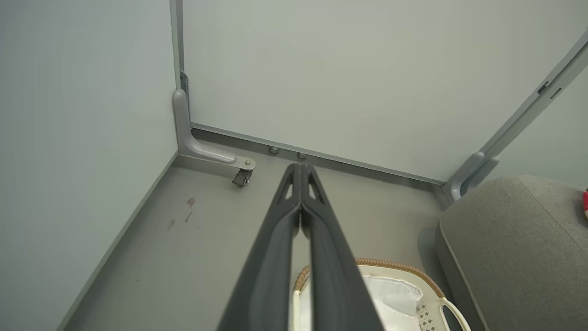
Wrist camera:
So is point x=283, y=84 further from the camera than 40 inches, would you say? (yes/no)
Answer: no
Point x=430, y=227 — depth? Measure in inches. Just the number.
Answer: 29.0
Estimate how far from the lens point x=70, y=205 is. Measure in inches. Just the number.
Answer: 10.8
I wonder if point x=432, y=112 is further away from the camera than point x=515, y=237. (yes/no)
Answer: yes
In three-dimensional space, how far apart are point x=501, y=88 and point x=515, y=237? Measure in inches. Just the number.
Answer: 16.5
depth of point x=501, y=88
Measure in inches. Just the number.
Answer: 23.4
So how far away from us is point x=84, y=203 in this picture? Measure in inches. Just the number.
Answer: 11.8
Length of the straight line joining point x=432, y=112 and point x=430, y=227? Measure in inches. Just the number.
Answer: 14.9
